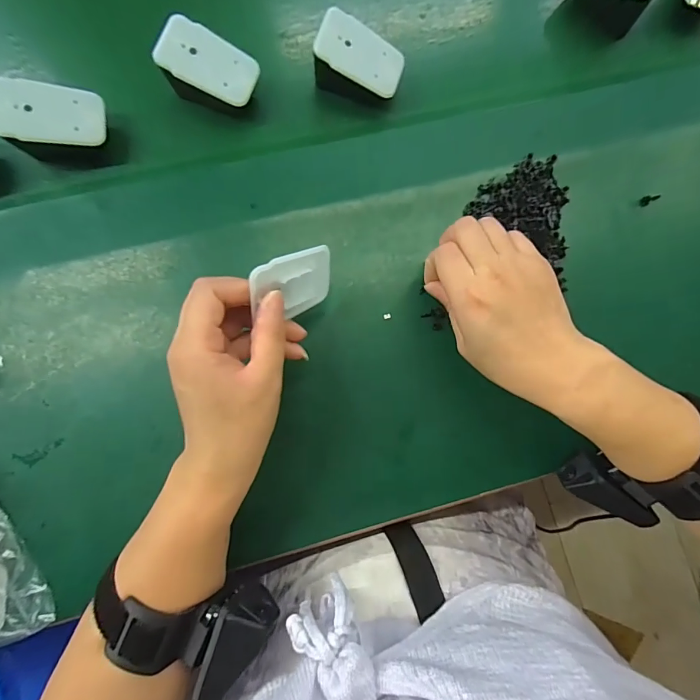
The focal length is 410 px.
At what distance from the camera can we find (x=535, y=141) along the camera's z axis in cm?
34.4

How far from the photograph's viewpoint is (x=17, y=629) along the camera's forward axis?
10.63 inches

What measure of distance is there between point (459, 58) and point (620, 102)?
0.460 feet

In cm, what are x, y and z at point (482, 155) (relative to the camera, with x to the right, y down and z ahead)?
(11.0, -16.1, 33.9)

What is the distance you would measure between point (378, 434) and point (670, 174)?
32.6 cm

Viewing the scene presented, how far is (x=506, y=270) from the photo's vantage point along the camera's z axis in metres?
0.256

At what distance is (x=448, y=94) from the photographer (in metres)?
0.347

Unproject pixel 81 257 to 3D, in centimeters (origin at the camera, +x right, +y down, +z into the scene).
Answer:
(-19.7, -6.8, 30.0)

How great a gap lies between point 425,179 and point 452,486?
0.243 m

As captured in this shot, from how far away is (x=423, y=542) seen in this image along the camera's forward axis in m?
0.319

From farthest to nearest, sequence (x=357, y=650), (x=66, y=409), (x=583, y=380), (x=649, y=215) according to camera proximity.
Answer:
1. (x=649, y=215)
2. (x=66, y=409)
3. (x=583, y=380)
4. (x=357, y=650)

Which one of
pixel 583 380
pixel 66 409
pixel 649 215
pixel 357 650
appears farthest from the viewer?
pixel 649 215

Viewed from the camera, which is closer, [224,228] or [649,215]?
[224,228]

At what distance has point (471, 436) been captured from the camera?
0.313 m

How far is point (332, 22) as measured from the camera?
299 mm

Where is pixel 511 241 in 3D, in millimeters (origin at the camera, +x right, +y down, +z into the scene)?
(107, -72, 269)

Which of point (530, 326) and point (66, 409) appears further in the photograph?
point (66, 409)

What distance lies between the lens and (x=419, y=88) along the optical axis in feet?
1.127

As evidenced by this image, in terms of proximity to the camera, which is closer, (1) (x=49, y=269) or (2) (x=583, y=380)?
(2) (x=583, y=380)

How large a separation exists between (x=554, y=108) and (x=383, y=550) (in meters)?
0.389

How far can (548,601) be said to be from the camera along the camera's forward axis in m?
0.303

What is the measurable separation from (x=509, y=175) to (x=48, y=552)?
1.440ft

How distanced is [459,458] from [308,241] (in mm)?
202
